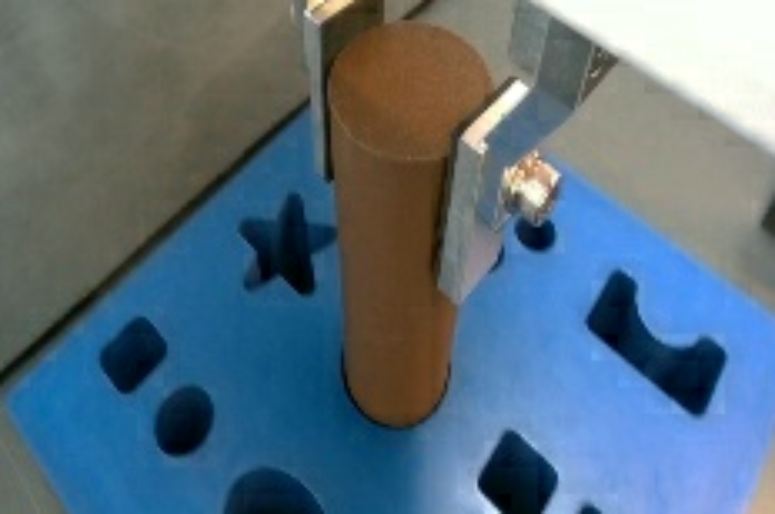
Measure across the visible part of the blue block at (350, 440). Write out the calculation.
Real span ≈ 27.2 cm
Edges: (24, 381), (744, 512)
Apparent span = √((744 − 24)² + (512 − 381)²) = 732 px
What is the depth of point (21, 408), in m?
0.200
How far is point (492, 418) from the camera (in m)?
0.199
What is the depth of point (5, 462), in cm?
24.4
